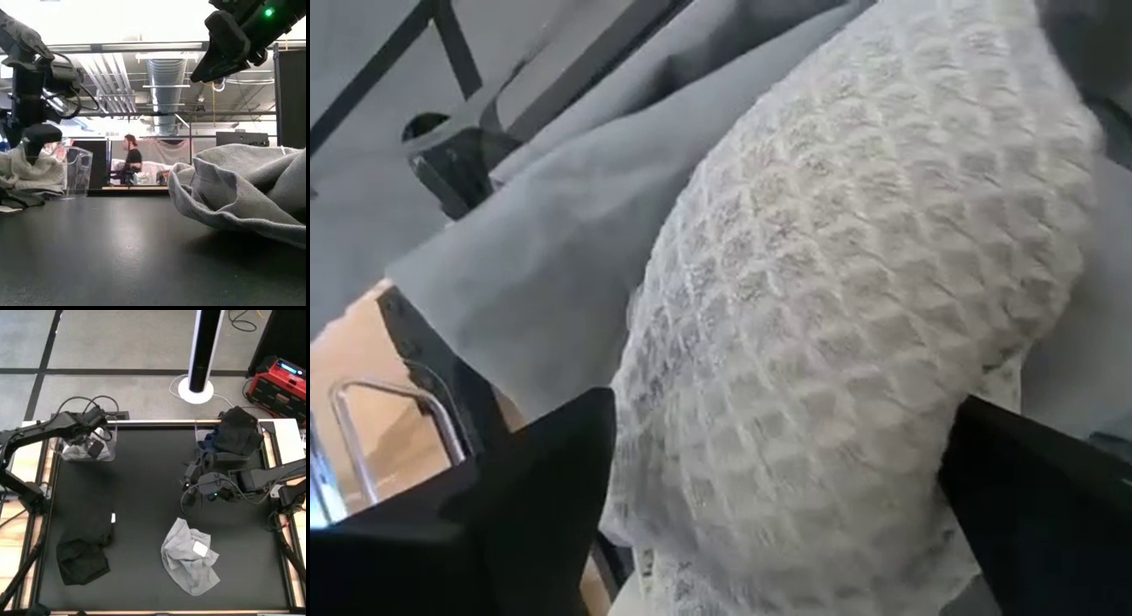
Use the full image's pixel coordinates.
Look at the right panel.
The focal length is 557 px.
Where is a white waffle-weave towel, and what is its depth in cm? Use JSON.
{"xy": [858, 325], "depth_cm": 8.7}
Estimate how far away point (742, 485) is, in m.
0.091
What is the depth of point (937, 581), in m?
0.099
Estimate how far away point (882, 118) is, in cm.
9.2
